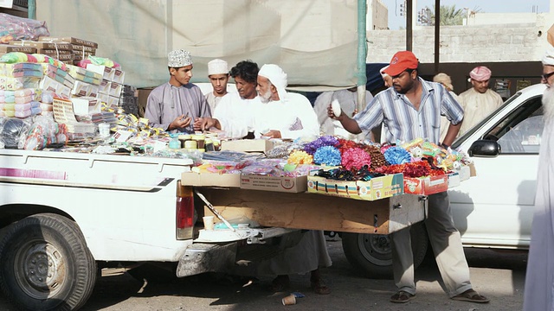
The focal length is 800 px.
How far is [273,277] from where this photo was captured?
7793 millimetres

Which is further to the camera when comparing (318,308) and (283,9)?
(283,9)

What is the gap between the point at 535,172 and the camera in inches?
294

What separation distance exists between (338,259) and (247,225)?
123 inches

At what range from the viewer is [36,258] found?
622 cm

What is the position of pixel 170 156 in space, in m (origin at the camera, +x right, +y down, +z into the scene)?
(-0.83, 0.01, 6.24)

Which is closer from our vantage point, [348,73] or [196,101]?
[196,101]

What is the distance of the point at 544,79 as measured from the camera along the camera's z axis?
5.74 metres

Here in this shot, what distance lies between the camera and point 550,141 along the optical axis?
15.5ft

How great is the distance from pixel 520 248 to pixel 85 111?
14.2 ft

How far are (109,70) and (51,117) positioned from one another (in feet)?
5.02

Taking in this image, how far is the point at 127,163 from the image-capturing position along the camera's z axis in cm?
584

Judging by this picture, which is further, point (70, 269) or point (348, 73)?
point (348, 73)

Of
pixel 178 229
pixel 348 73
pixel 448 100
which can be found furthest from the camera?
pixel 348 73

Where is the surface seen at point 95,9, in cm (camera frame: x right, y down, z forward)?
(-249, -201, 1097)

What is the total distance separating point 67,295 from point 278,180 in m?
2.01

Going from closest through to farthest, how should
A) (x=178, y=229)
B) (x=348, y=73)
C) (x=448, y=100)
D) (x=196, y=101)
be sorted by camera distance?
1. (x=178, y=229)
2. (x=448, y=100)
3. (x=196, y=101)
4. (x=348, y=73)

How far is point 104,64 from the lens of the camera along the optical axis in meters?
8.55

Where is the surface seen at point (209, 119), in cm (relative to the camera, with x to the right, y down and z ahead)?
(-68, -36, 801)

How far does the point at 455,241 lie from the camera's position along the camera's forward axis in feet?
22.1

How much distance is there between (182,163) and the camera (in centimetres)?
572

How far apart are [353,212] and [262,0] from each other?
542 centimetres

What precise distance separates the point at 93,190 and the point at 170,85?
2490mm
